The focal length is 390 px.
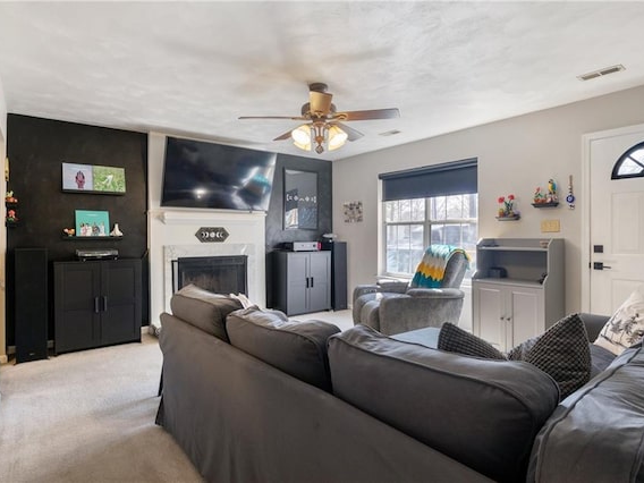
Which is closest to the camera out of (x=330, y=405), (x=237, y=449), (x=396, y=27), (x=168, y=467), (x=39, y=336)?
(x=330, y=405)

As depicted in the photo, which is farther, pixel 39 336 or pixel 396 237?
pixel 396 237

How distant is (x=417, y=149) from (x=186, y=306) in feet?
13.2

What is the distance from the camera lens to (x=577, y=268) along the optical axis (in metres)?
3.72

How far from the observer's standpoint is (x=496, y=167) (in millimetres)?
4371

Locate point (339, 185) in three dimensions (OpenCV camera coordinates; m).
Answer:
(0.29, -0.94, 6.46)

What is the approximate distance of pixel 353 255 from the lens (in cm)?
623

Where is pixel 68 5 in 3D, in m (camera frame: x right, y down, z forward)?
(-1.40, -1.31, 2.14)

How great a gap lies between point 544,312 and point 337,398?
3178mm

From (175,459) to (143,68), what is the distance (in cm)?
268

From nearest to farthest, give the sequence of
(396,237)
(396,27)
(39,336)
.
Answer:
(396,27) < (39,336) < (396,237)

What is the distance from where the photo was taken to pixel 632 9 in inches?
86.6

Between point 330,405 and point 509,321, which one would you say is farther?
point 509,321

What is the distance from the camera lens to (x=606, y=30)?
7.89 feet

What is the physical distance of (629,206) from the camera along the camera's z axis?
3390mm

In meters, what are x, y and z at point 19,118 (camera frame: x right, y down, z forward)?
(-3.16, -1.29, 4.04)

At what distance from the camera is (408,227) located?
18.4ft

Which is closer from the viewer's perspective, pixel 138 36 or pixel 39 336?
pixel 138 36

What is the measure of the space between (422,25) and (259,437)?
2386 mm

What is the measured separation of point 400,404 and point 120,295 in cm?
408

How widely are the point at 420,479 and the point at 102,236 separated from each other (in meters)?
4.58

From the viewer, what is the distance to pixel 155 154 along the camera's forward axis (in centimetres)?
475

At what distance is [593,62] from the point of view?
9.41ft
